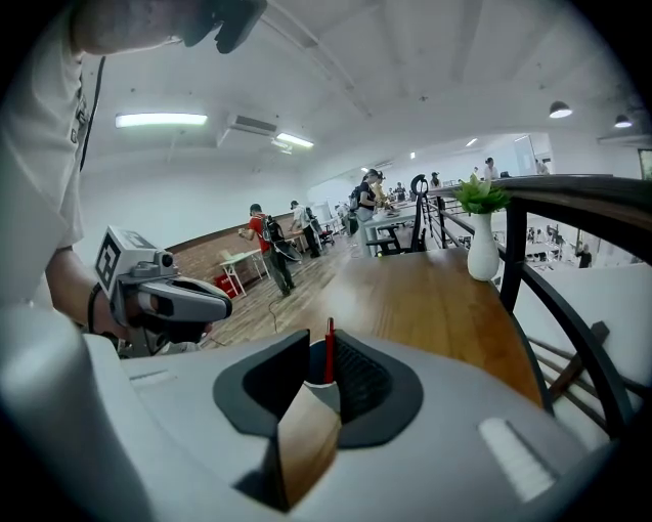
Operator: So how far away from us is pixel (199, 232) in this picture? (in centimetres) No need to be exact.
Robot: 248 cm.
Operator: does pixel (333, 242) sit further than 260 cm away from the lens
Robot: Yes.
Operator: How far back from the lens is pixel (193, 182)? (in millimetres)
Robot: 2309 mm.
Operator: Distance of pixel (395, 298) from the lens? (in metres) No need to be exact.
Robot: 0.44 m.
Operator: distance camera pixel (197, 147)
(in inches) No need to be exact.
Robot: 78 in.
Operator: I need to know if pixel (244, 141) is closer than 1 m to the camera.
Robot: No.
